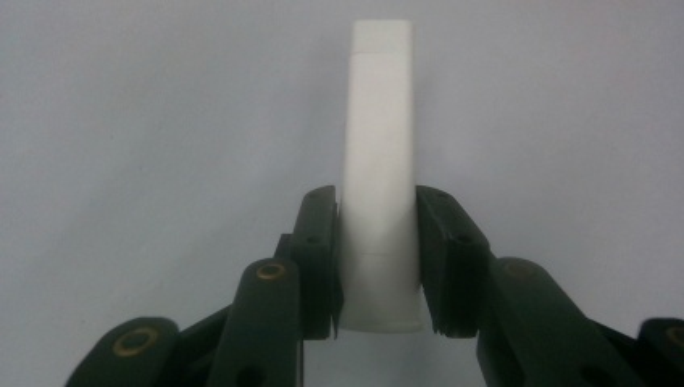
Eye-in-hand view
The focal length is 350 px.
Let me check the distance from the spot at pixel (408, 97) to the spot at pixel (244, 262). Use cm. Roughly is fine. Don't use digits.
Eight centimetres
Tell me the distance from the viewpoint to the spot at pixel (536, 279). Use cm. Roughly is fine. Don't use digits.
Seven centimetres
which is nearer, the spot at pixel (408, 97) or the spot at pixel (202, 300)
The spot at pixel (408, 97)
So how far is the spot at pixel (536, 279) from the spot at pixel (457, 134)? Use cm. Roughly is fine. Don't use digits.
Nine centimetres
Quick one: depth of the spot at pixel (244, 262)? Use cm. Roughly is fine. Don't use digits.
Thirteen centimetres
